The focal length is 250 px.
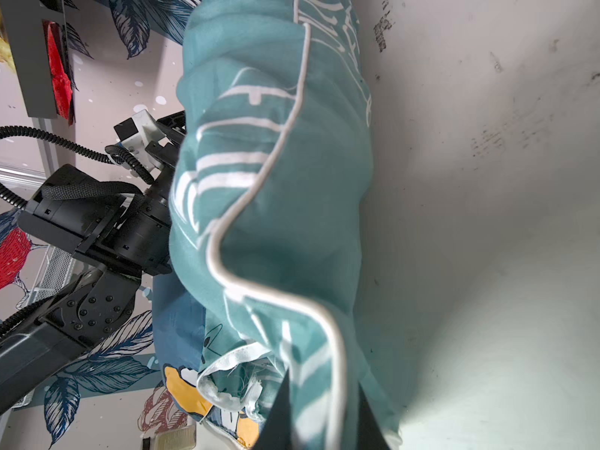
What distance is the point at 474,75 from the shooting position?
190mm

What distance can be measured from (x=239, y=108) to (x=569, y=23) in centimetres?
21.1

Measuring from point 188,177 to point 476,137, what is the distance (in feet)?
0.654

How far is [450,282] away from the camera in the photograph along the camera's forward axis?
7.06 inches

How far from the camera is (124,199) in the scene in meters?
0.297

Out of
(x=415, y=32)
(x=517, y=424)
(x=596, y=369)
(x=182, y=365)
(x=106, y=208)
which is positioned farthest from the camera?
(x=182, y=365)

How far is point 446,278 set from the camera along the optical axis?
0.599 feet

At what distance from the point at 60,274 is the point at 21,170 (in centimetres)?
31.1

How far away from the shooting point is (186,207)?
0.335ft

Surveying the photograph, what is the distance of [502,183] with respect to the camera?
0.529 feet

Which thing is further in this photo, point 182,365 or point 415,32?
point 182,365

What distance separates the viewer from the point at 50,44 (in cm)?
38.1

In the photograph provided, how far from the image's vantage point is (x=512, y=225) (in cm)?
15.3

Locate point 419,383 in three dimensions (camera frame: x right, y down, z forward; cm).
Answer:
(9.2, 11.2, 18.6)

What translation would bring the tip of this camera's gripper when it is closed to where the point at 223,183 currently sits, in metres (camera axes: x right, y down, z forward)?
(-0.035, -0.064, -0.001)

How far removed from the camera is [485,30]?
0.189 metres

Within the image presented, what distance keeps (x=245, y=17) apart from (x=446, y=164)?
0.173m

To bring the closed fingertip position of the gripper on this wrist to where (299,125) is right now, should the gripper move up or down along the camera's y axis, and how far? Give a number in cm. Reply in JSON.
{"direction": "up", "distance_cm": 8.8}

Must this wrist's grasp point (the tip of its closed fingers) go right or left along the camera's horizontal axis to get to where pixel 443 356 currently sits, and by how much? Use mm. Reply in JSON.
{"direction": "right", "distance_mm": 96}

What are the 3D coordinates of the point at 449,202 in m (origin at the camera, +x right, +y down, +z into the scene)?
(0.119, -0.017, 0.190)

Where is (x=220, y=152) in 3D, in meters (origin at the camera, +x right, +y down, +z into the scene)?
(-0.030, -0.026, 0.099)

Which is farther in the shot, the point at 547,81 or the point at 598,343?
the point at 547,81

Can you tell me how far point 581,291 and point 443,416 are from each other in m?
0.113

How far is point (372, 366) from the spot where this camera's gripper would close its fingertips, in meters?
0.159

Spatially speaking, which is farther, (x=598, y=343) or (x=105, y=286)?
(x=105, y=286)

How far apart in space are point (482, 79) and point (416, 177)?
83 millimetres

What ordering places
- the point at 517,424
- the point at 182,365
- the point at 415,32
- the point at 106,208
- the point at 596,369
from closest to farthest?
the point at 596,369
the point at 517,424
the point at 415,32
the point at 106,208
the point at 182,365
